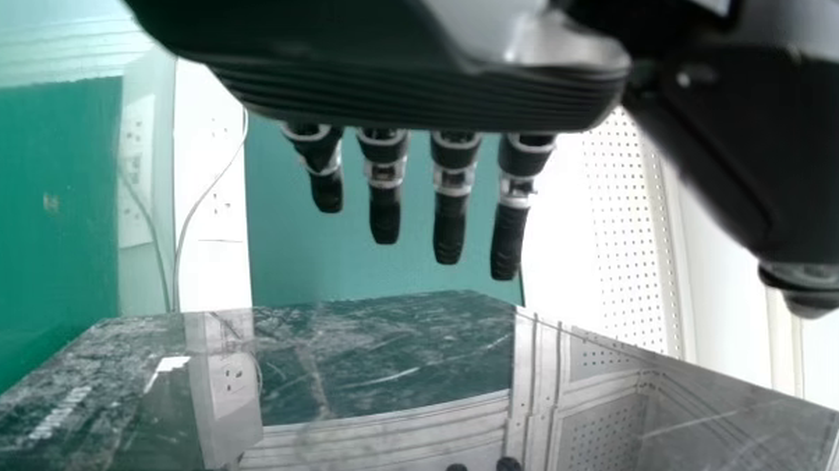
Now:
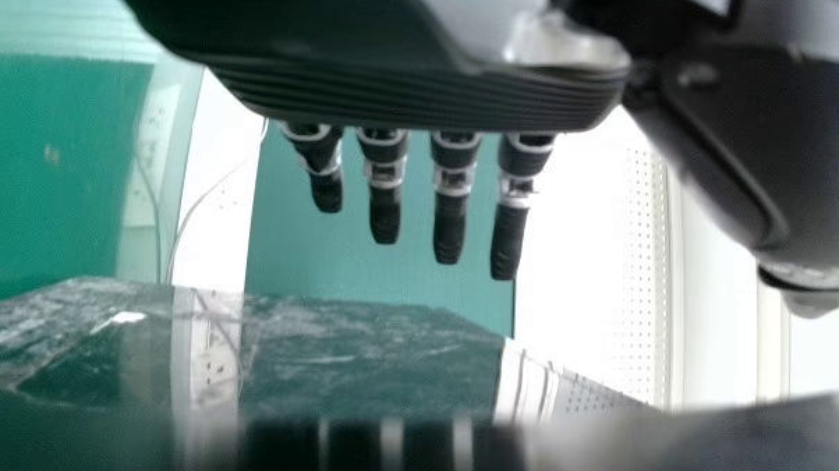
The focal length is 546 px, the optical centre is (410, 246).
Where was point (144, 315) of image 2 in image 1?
[188, 357]
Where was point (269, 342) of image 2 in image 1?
[327, 365]
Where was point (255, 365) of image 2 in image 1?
[329, 398]
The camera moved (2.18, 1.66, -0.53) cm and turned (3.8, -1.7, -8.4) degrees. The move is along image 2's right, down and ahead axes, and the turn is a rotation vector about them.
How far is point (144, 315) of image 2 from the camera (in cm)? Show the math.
In image 1: (188, 357)
Lens distortion: too large to triangulate
Depth ≈ 21.7 cm
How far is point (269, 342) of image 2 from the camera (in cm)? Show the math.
In image 1: (327, 365)
Lens distortion: small
Corrected for the turn = (327, 365) rotated by (-3.8, 1.7, 8.4) degrees = (323, 390)
Shift in x = 323 − 269 = 54 px
Pixels from centre = 323 − 410 = -87 px
Depth = (focal length × move right − pixels from centre × move ahead) ÷ shift = (546 × 2.18 − (-87) × (-0.53)) ÷ 54 = (1190.28 − 46.11) ÷ 54 = 1144.17 ÷ 54 = 21.2 cm
